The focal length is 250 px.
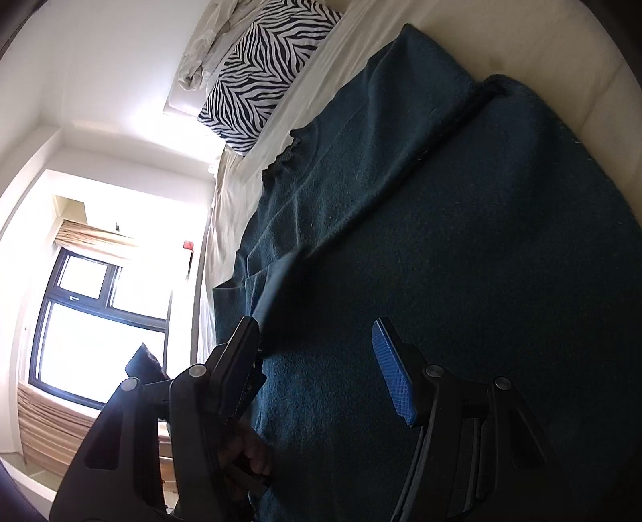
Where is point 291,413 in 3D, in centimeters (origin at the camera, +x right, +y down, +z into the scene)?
(-2.4, 15.2, 21.5)

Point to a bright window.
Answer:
(100, 321)

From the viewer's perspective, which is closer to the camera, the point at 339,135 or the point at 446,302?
the point at 446,302

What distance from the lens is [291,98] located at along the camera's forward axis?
0.54 m

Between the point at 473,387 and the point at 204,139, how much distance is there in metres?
2.57

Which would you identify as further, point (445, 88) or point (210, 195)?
point (210, 195)

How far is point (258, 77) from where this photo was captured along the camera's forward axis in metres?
0.64

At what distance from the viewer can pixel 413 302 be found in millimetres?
136

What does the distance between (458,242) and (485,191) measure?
33 millimetres

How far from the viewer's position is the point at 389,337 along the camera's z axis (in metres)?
0.10

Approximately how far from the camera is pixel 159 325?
7.798ft

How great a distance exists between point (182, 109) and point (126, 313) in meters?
2.24

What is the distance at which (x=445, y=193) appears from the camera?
132 millimetres

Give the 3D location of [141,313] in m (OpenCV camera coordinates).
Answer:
(-2.013, 0.602, 2.328)

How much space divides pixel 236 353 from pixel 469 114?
7.30 inches

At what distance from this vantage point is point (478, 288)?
0.342ft

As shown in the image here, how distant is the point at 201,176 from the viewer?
7.877ft

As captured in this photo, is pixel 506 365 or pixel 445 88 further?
pixel 445 88
